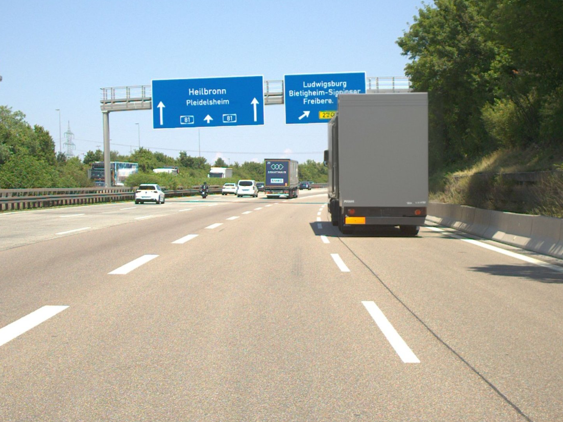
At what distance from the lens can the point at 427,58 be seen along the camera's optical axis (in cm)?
6899

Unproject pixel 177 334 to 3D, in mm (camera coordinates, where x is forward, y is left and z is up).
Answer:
(13836, 1078, -1265)

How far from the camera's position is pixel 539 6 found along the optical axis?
38.0 m

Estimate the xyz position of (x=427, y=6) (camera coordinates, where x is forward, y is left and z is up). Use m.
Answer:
(67.63, -7.34, 10.23)

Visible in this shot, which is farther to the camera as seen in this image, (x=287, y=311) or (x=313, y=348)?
(x=287, y=311)

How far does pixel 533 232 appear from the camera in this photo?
3427cm

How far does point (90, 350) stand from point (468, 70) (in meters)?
53.1

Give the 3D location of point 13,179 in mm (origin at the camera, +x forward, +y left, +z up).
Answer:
(79584, 15991, 1874)

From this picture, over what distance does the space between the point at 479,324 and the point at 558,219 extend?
16.6 meters

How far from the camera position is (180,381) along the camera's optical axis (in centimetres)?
1054

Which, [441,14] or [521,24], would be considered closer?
[521,24]

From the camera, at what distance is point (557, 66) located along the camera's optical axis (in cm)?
4561

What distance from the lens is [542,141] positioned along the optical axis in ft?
168

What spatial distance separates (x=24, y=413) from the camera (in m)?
8.97

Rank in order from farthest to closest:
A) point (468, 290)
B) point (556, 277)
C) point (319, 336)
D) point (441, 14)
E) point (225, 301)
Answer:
1. point (441, 14)
2. point (556, 277)
3. point (468, 290)
4. point (225, 301)
5. point (319, 336)

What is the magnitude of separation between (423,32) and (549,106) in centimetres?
1755

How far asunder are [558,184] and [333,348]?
988 inches

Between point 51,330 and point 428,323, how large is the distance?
4.26 meters

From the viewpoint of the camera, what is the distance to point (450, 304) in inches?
692

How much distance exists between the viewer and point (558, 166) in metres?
38.2

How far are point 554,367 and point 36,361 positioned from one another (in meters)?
4.47

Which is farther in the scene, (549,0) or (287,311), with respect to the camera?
(549,0)

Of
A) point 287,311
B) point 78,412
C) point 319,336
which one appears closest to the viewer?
point 78,412
